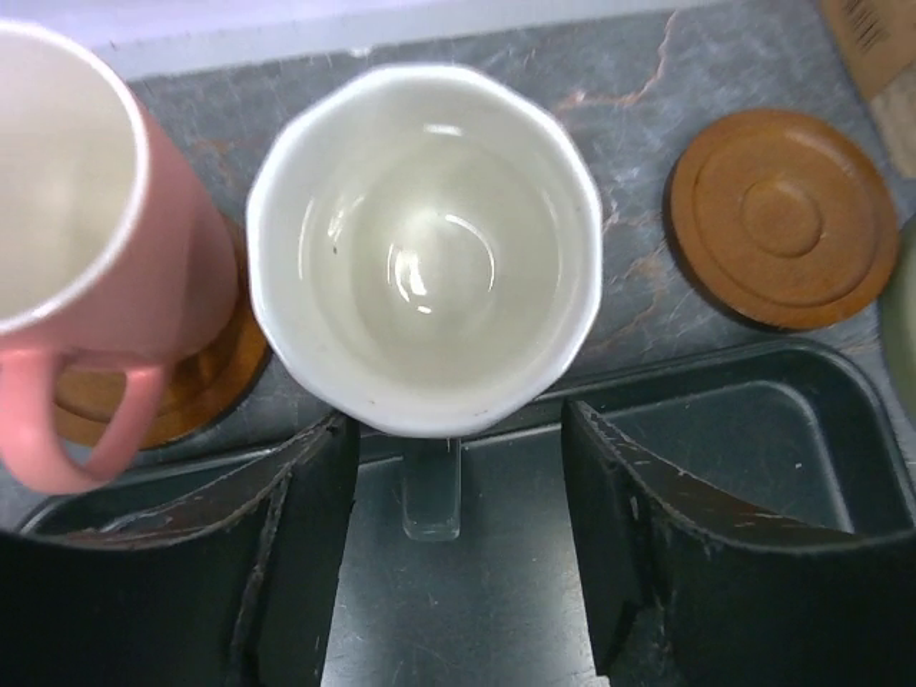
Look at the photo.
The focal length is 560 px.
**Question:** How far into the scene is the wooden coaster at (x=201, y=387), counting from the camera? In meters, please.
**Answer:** Somewhere near 0.224 meters.

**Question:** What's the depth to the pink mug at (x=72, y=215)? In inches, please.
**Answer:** Around 8.1 inches.

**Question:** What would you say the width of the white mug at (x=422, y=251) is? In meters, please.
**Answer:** roughly 0.077 meters

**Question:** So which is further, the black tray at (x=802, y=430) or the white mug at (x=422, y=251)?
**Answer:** The black tray sits farther back.

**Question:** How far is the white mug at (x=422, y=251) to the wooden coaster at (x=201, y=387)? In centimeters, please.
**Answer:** About 12.5 centimeters.

